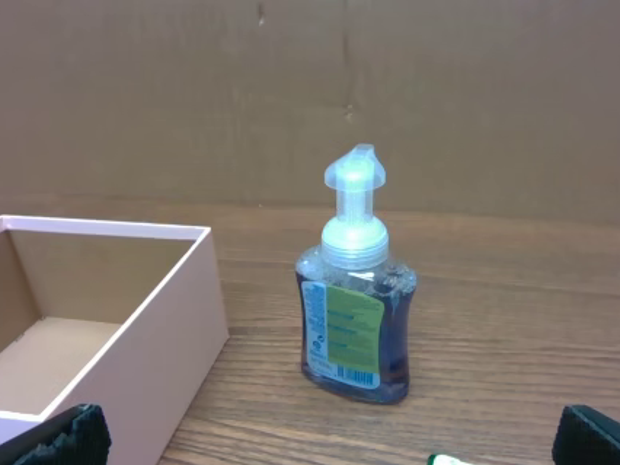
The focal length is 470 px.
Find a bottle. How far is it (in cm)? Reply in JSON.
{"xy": [355, 283], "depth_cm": 29.2}
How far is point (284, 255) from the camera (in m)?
0.528
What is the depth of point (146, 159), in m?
0.657
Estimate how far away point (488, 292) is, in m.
0.453
